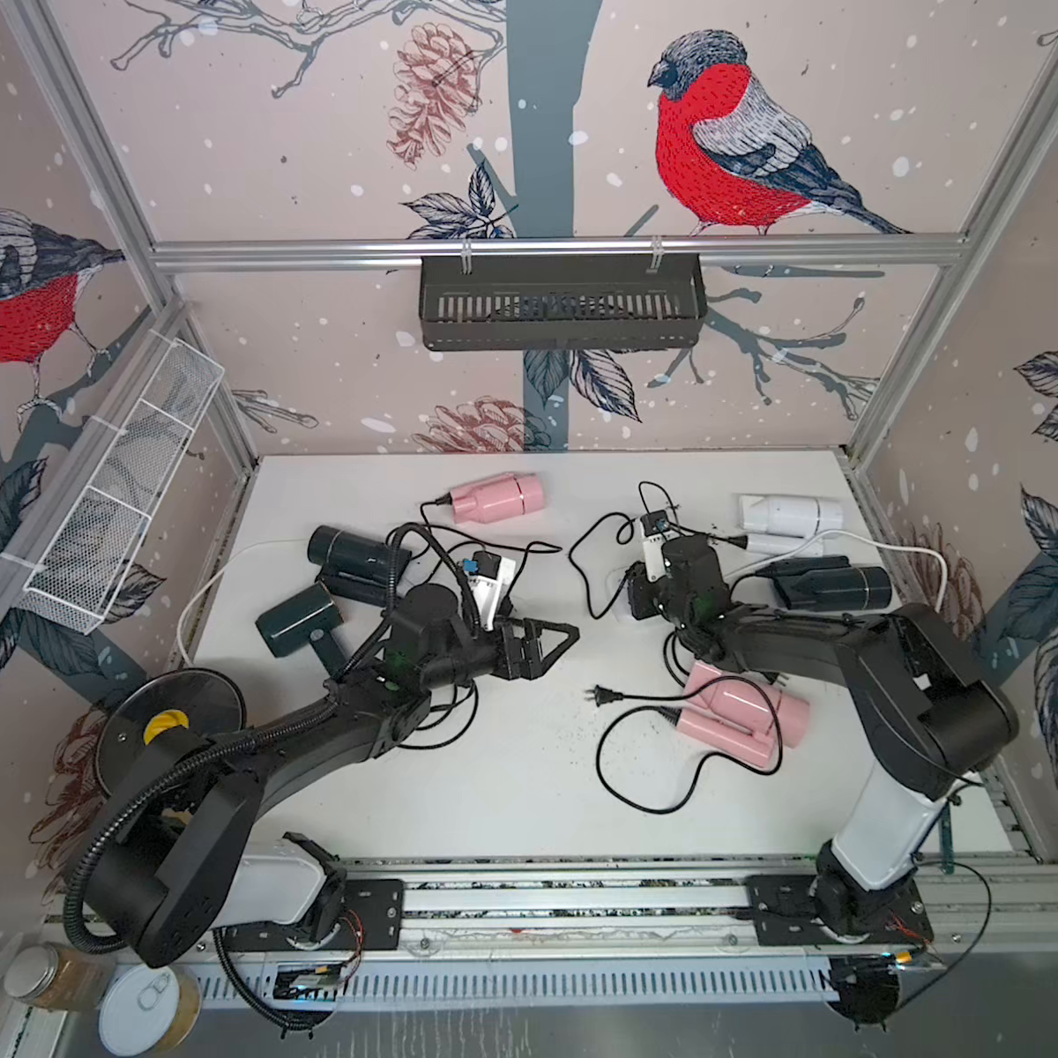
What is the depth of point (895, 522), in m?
1.163
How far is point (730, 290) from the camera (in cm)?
102.4
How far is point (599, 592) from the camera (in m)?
1.037
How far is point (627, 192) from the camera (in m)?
0.912
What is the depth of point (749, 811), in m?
0.838
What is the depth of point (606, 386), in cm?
117.4
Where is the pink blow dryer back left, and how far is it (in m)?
(491, 500), 1.088 m
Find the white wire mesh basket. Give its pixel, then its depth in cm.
(175, 388), 105.1 cm
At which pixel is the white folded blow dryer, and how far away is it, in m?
(775, 524), 1.064 m
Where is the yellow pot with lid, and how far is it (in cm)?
(159, 721), 75.5 cm
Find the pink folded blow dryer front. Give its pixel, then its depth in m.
(742, 719), 0.862 m
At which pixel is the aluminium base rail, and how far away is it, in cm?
(535, 905), 76.1 cm
